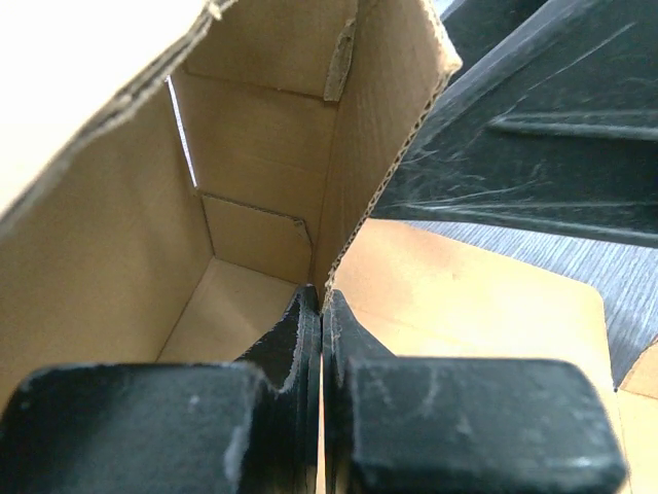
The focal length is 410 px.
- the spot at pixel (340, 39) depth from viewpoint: 0.12 metres
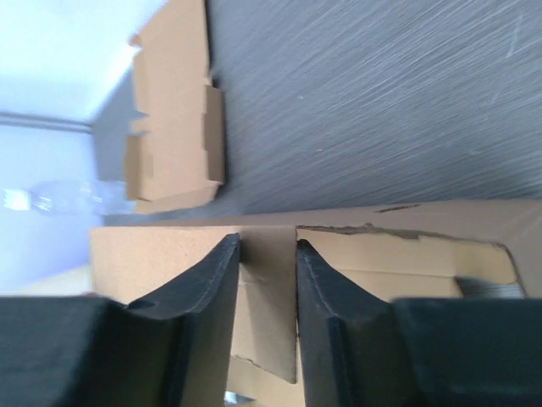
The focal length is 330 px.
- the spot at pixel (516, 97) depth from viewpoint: 0.22 metres
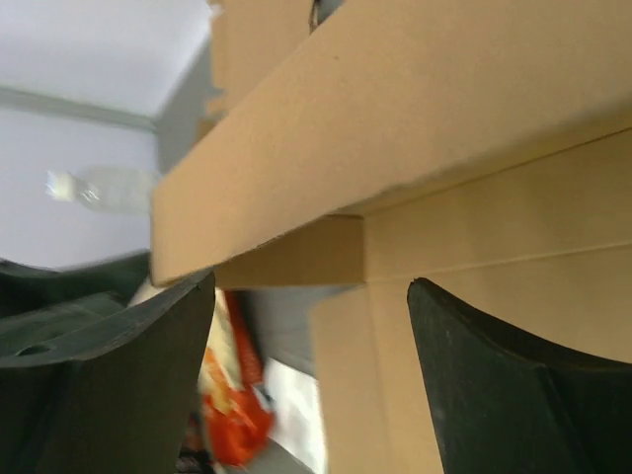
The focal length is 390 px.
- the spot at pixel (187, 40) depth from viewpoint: 0.66 metres
